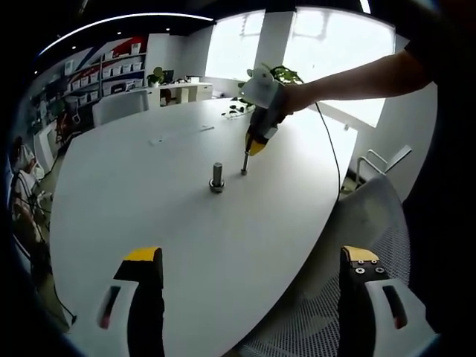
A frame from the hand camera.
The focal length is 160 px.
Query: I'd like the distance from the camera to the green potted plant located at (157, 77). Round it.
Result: 233cm.
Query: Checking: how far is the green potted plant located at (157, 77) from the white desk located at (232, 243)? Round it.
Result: 357cm.
